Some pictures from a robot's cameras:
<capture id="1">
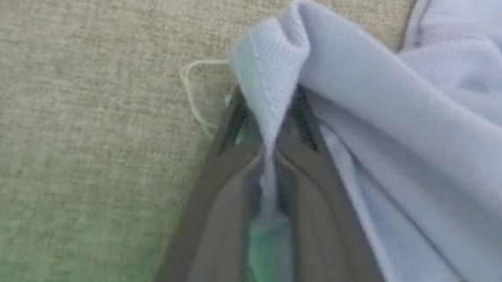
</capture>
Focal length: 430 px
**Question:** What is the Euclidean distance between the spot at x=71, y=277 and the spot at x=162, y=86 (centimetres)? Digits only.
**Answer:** 4.3

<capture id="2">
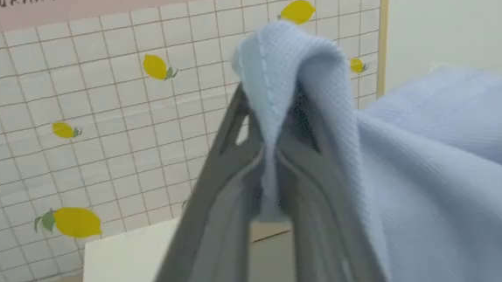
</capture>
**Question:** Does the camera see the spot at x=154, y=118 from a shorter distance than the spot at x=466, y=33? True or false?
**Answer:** True.

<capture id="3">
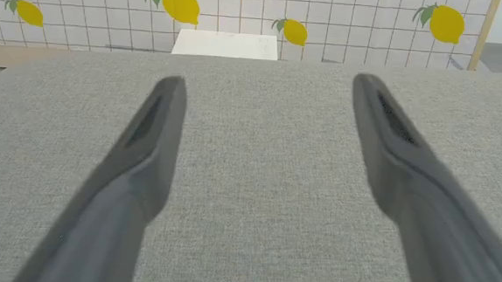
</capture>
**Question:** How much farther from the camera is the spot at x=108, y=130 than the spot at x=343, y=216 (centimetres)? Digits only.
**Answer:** 5.6

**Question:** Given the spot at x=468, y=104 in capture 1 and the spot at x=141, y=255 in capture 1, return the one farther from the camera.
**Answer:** spot at x=468, y=104 in capture 1

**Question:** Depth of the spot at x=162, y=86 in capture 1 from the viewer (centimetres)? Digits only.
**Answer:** 10.0

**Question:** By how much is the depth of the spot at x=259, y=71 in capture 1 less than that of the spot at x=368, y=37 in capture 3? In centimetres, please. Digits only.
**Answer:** 81.0

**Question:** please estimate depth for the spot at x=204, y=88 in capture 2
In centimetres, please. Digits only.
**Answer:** 78.6

